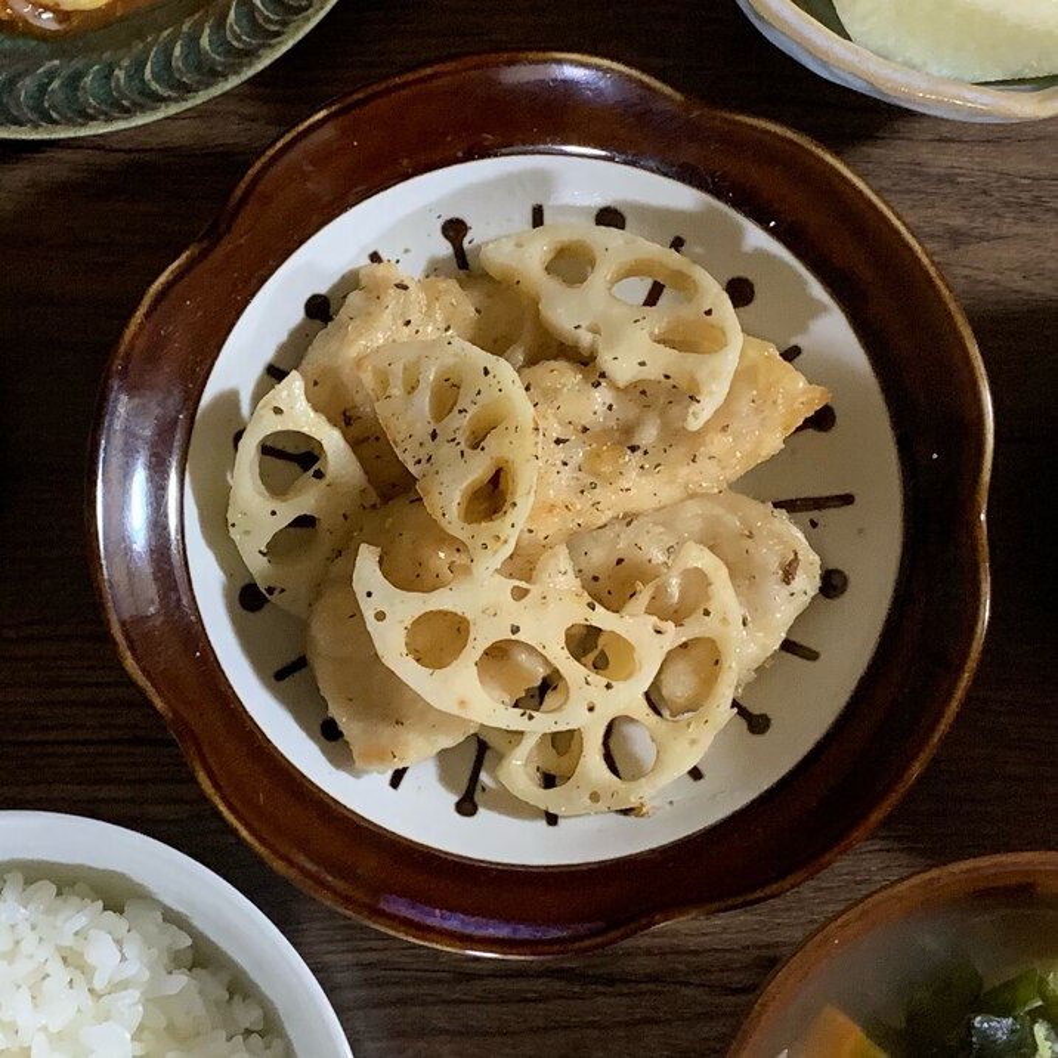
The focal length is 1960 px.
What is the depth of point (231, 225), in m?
0.41
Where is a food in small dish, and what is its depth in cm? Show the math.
Location: (534, 513)
Opposite edges: (485, 247), (605, 810)
Apparent span = sqrt((605 - 485)^2 + (810 - 247)^2) = 576 px
Real span ≈ 12.3 cm
Depth = focal length * real span / apparent span = 1960 * 12.3 / 576 = 41.9 cm
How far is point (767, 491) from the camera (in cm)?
44.7
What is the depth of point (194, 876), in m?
0.42
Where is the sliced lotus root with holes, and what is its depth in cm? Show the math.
Location: (510, 649)
Opposite edges: (365, 616), (655, 676)
Apparent span = sqrt((655 - 365)^2 + (676 - 616)^2) = 296 px
Real span ≈ 6.2 cm
Depth = focal length * real span / apparent span = 1960 * 6.2 / 296 = 41.1 cm
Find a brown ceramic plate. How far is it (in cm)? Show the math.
Location: (823, 476)
Opposite edges: (107, 402), (986, 594)
Apparent span = sqrt((986 - 107)^2 + (594 - 402)^2) = 900 px
Real span ≈ 19.5 cm
Depth = focal length * real span / apparent span = 1960 * 19.5 / 900 = 42.5 cm
